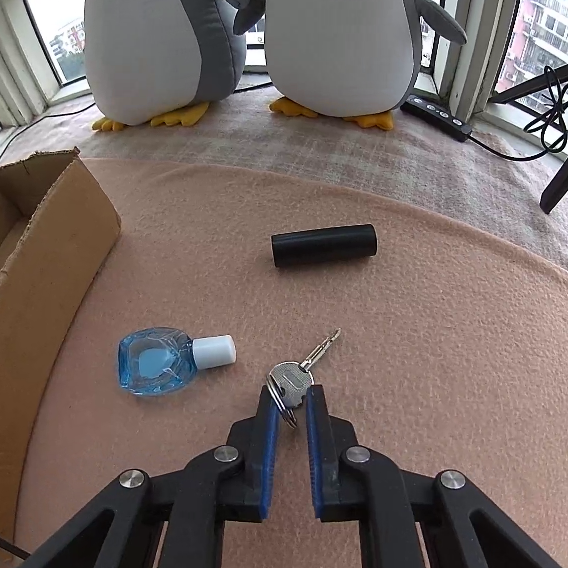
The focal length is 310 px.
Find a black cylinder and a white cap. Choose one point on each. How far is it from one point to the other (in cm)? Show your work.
Black cylinder: at (346, 242), depth ≈ 14.5 cm
White cap: at (211, 352), depth ≈ 12.7 cm
Offset in the image plane ≈ 7.9 cm
Depth offset = 14.5 − 12.7 = 1.8 cm
Straight-line distance = √(offset in the image plane² + depth offset²) = √(7.9² + 1.8²) = 8.1 cm
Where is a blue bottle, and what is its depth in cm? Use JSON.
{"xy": [158, 361], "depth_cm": 12.6}
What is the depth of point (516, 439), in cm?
11.2
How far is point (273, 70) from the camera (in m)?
0.191
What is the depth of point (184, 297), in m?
0.153
